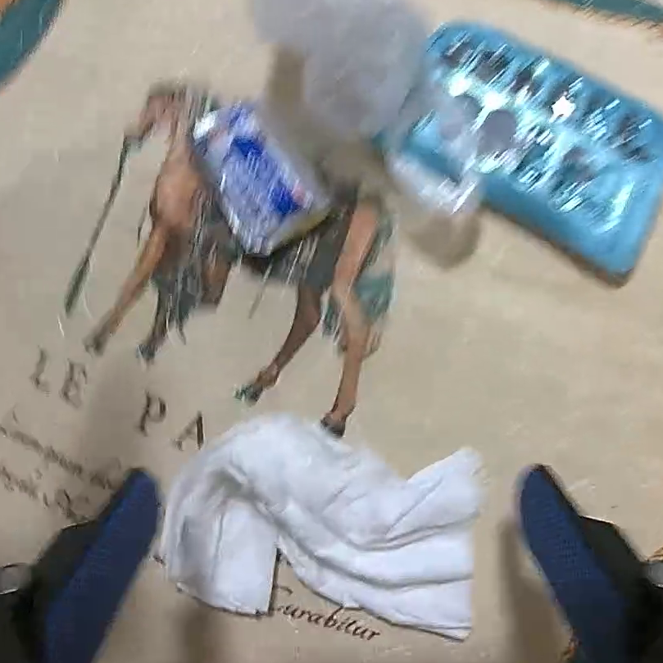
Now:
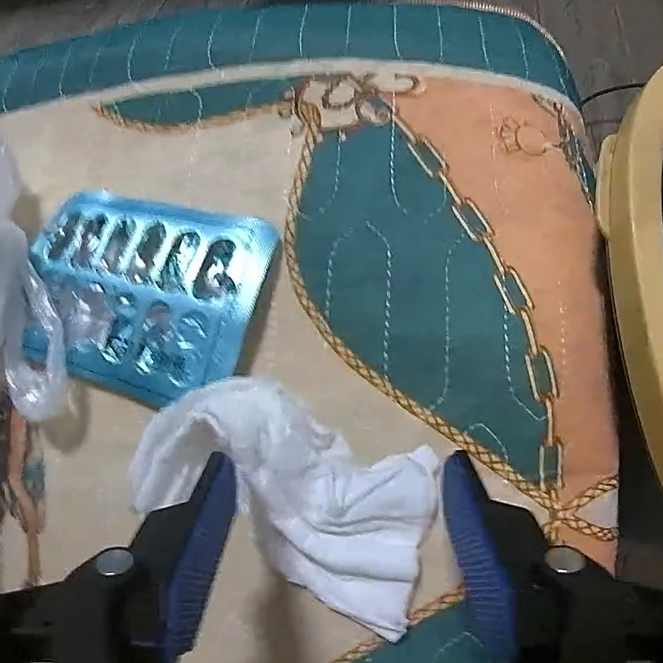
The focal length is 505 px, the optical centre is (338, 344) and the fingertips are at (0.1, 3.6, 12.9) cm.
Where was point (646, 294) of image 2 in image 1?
out of view
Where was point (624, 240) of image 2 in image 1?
out of view
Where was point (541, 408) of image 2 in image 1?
out of view
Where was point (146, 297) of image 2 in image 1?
[566, 137]
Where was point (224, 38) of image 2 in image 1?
out of view
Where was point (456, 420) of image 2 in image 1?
out of view
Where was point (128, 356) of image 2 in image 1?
[539, 188]
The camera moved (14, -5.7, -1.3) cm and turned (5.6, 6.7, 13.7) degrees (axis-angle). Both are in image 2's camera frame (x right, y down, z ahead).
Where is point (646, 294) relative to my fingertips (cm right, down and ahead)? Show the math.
In image 1: out of view, so can't triangulate
Depth by eye ≈ 14.0 cm
Right of the camera ≈ 9.9 cm
Down from the camera ≈ -1.6 cm
From the fingertips = (right, down, depth) − fingertips = (9.9, -1.6, 14.0) − (0.1, 3.6, 12.9) = (9.8, -5.2, 1.1) cm
Is that point where the fingertips would close? no
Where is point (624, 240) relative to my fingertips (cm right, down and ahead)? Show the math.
In image 1: out of view, so can't triangulate
Depth by eye ≈ 14.8 cm
Right of the camera ≈ 9.6 cm
Down from the camera ≈ -3.5 cm
From the fingertips = (right, down, depth) − fingertips = (9.6, -3.5, 14.8) − (0.1, 3.6, 12.9) = (9.5, -7.1, 1.9) cm
Is that point where the fingertips would close? no
